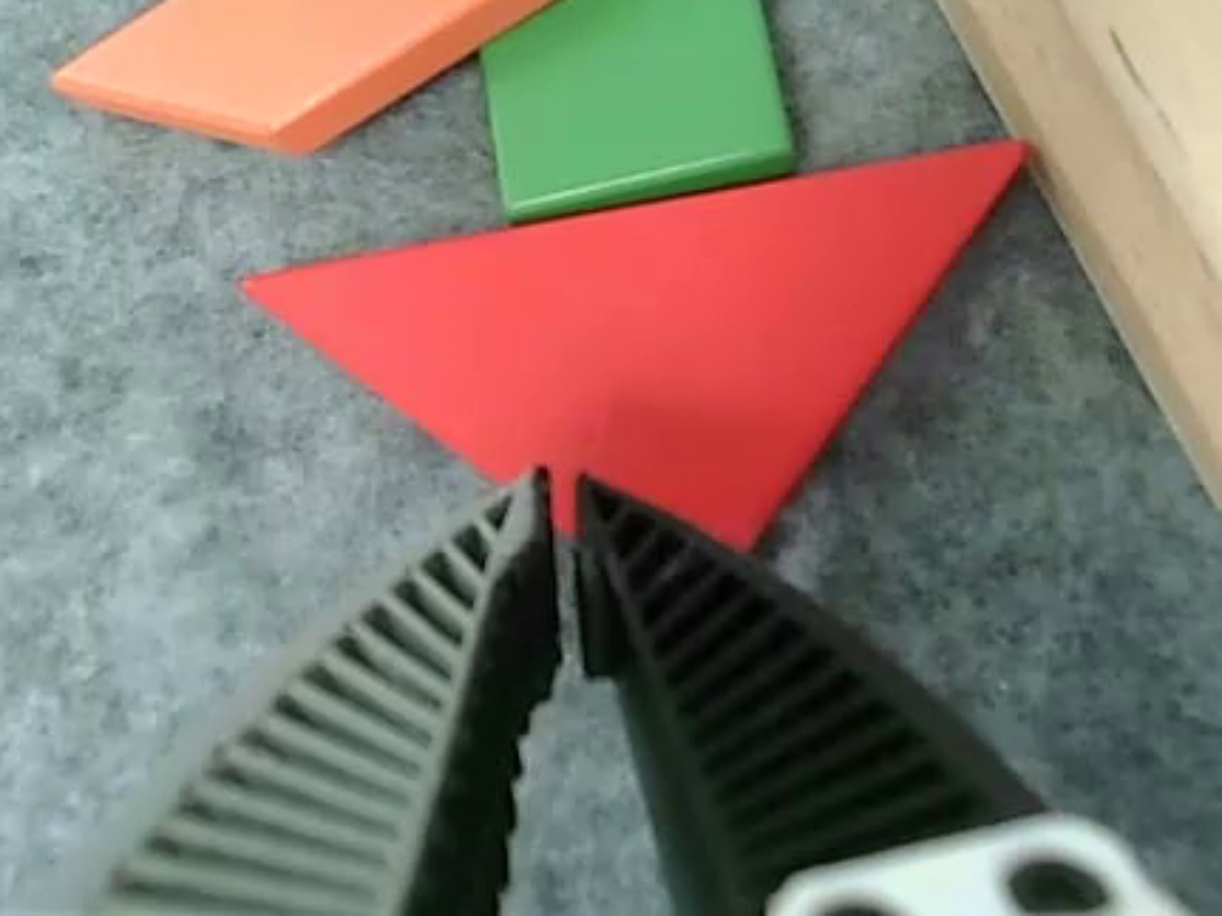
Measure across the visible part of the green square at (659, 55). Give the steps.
True size ≈ 3.6 cm
Edge pixels: (488, 94), (767, 32)
Size in the image = √((767 − 488)² + (94 − 32)²) = 286 px
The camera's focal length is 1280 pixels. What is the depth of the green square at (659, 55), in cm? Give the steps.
Distance = focal length × true size / size in the image = 1280 × 3.6 / 286 = 16.1 cm
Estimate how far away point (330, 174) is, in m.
0.170
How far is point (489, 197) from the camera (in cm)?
16.7
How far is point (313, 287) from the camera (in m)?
0.158
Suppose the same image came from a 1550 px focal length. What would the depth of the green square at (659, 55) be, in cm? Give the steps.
Distance = focal length × true size / size in the image = 1550 × 3.6 / 286 = 19.5 cm
